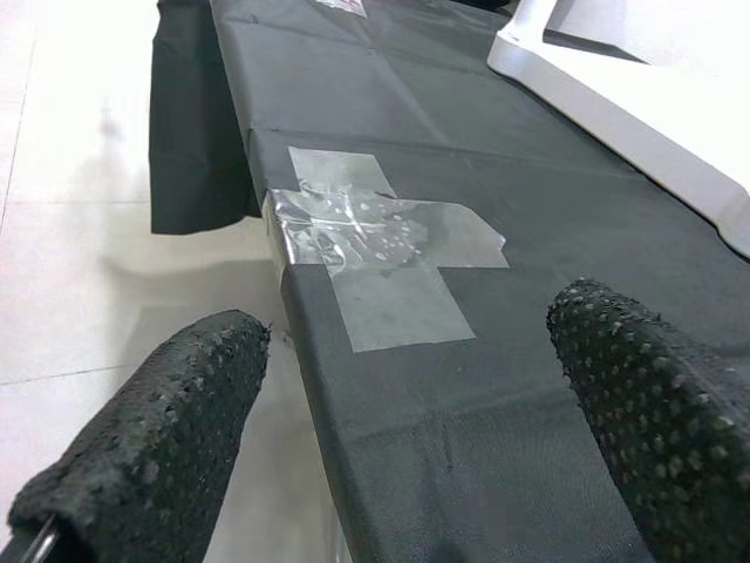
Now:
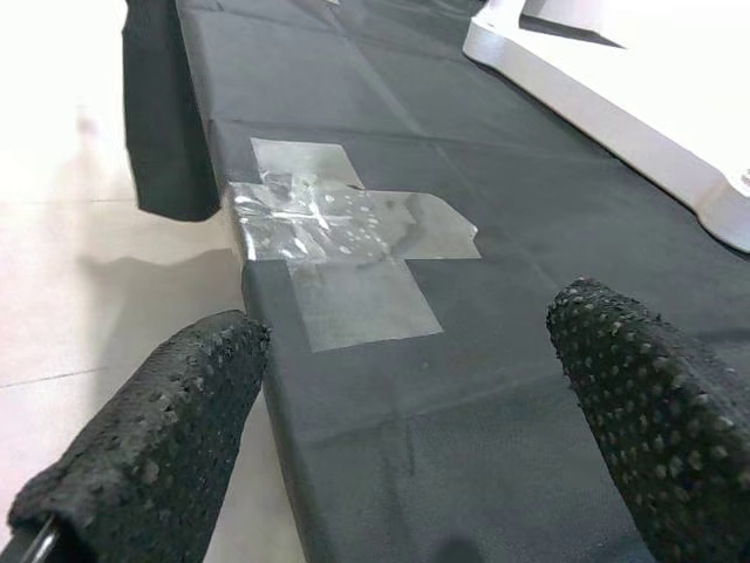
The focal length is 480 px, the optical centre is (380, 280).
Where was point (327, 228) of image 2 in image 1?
[363, 234]
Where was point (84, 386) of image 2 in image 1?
[104, 383]
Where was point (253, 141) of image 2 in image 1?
[291, 150]
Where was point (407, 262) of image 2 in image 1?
[439, 269]
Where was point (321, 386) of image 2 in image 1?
[362, 385]
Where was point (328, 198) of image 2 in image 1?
[363, 206]
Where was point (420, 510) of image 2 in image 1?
[458, 505]
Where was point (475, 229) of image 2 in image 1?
[503, 239]
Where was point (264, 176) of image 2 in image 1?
[302, 184]
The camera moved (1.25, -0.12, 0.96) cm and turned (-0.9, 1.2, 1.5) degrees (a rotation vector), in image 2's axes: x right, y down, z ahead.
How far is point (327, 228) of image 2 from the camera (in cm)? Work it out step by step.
Same point in image 1: (363, 234)
Lens distortion: small
With the camera's turn undone = (363, 234) rotated by (0.9, -1.2, -1.5) degrees = (352, 227)
Disparity in x = 352 - 327 = 25 px
Pixels from centre = 352 - 380 = -28 px
Depth = (focal length · move right - pixels from centre · move ahead) / disparity = (480 · 1.25 - (-28) · 0.96) / 25 = (600 - (-26.88)) / 25 = 626.88 / 25 = 25.1 cm
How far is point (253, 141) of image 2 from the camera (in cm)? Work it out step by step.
Same point in image 1: (291, 150)
Lens distortion: small
With the camera's turn undone = (291, 150) rotated by (0.9, -1.2, -1.5) degrees = (277, 144)
Disparity in x = 277 - 253 = 24 px
Pixels from centre = 277 - 380 = -103 px
Depth = (focal length · move right - pixels from centre · move ahead) / disparity = (480 · 1.25 - (-103) · 0.96) / 24 = (600 - (-98.88)) / 24 = 698.88 / 24 = 29.1 cm
